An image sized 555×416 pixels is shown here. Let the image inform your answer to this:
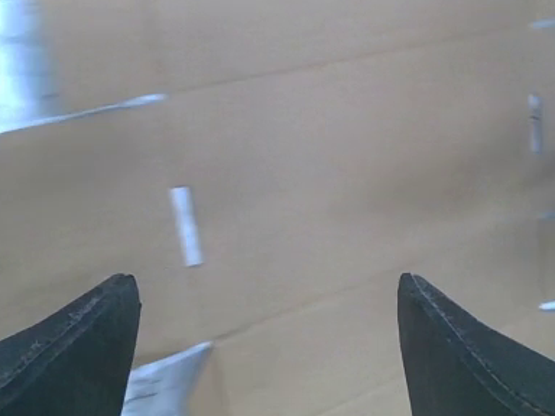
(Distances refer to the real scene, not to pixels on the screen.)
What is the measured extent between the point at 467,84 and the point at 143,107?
142 millimetres

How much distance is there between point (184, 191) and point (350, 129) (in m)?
0.071

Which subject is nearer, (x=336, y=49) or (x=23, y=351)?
(x=23, y=351)

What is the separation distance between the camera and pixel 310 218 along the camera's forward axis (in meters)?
0.246

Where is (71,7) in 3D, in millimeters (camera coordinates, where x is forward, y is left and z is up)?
(193, 63, 61)

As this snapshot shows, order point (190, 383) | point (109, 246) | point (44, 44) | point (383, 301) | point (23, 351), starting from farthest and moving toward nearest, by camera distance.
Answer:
point (383, 301) → point (190, 383) → point (109, 246) → point (44, 44) → point (23, 351)

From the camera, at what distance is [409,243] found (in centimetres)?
27.1

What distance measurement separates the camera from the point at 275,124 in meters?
0.231

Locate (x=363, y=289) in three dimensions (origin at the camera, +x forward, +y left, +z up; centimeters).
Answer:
(26.4, -3.7, -3.5)

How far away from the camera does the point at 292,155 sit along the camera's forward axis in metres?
0.237

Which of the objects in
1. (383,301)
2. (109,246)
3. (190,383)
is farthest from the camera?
(383,301)

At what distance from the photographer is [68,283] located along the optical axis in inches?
8.20

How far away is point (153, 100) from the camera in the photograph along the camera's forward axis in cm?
20.9

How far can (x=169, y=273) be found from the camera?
8.80 inches

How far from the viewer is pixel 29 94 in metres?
0.192

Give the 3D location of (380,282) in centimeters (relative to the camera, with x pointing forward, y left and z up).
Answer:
(26.8, -4.5, -3.2)

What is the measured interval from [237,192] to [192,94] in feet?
0.128

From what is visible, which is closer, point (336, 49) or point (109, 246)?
point (109, 246)

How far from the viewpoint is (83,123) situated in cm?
20.1

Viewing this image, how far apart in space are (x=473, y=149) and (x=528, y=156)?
3.6 centimetres

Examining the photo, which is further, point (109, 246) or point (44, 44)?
point (109, 246)

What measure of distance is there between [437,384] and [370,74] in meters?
0.162

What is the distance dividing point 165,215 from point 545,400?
16.2cm
